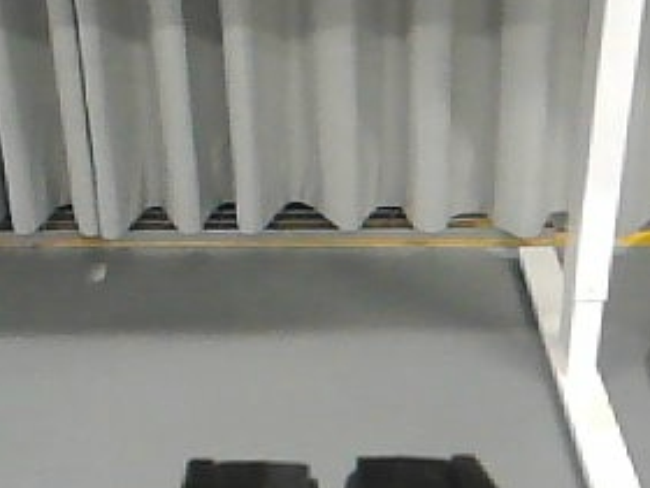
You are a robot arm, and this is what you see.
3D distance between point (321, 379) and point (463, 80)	0.57 metres
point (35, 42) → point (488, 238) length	0.83 metres
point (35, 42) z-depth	1.87 metres
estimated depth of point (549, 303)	1.82 metres
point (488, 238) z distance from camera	2.02 metres
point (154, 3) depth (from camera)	1.81 metres
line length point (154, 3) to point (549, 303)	0.78 metres
